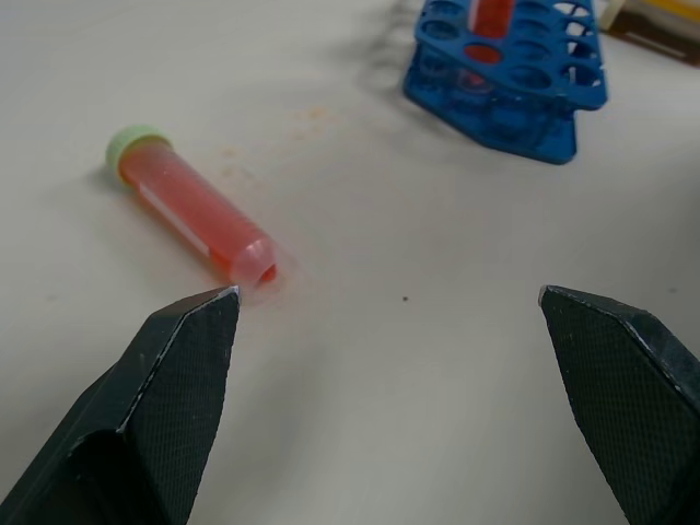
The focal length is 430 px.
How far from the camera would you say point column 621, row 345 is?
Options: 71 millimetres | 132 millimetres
71 millimetres
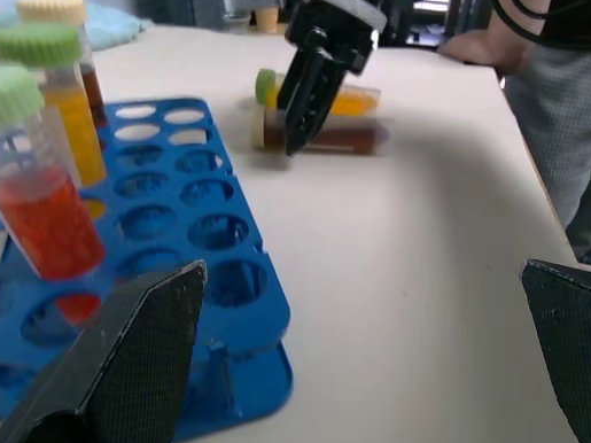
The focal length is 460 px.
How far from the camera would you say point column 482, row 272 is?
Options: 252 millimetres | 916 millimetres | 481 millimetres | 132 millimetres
252 millimetres
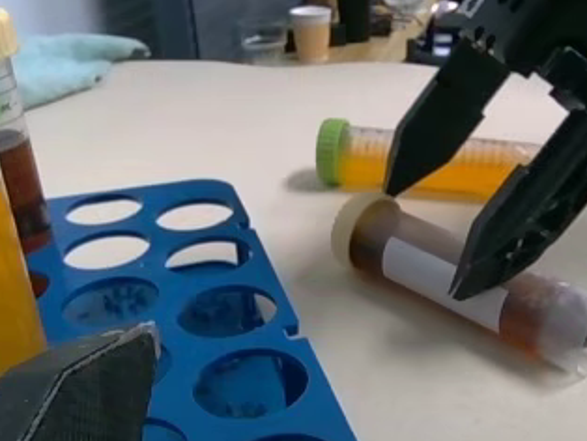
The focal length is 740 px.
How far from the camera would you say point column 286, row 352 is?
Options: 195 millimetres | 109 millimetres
195 millimetres
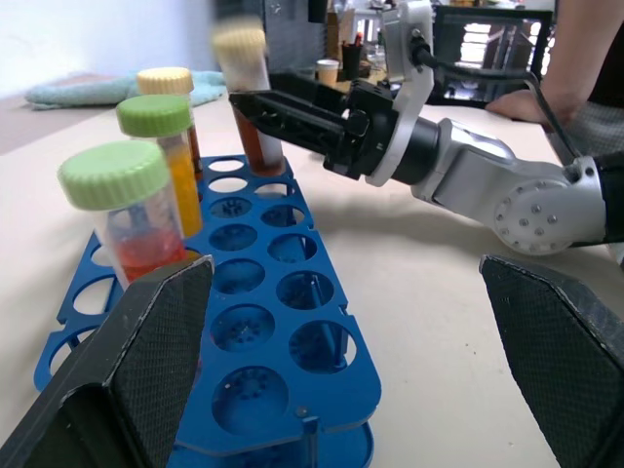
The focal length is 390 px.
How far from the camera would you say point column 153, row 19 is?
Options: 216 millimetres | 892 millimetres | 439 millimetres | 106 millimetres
892 millimetres
